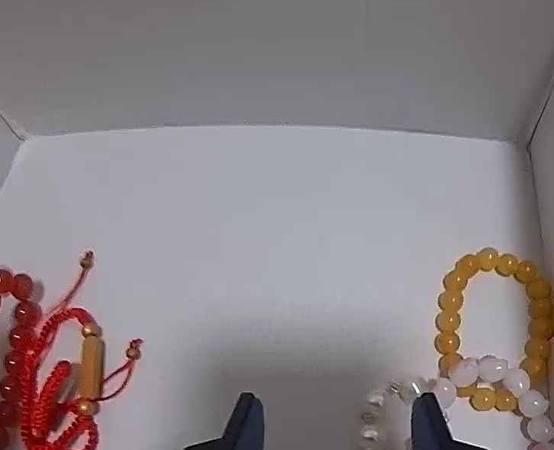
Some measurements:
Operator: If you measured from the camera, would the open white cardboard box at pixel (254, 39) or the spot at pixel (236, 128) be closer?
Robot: The open white cardboard box at pixel (254, 39)
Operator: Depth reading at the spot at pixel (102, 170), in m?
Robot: 0.271m
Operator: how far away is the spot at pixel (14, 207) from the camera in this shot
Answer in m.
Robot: 0.272m
